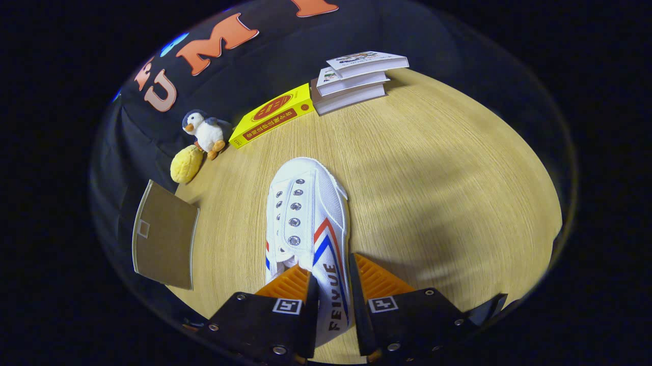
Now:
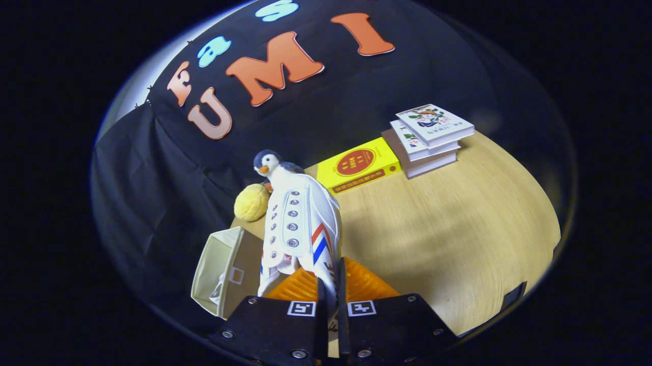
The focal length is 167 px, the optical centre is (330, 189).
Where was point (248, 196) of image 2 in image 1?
[179, 156]
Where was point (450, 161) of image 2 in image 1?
[376, 95]
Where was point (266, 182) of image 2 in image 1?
[195, 140]
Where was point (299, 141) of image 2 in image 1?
[232, 98]
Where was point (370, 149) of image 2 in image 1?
[291, 94]
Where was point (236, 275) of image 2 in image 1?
[143, 228]
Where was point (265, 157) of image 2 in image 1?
[190, 116]
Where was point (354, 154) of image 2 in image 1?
[275, 101]
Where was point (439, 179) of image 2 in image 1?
[355, 112]
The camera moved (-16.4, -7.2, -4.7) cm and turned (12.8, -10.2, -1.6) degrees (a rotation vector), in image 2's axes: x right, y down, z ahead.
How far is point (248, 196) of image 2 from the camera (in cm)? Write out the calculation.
Same point in image 1: (179, 156)
Lens distortion: too large to triangulate
Estimated depth ≈ 58.9 cm
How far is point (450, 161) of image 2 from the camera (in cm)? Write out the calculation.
Same point in image 1: (376, 95)
Lens distortion: too large to triangulate
Estimated depth ≈ 36.0 cm
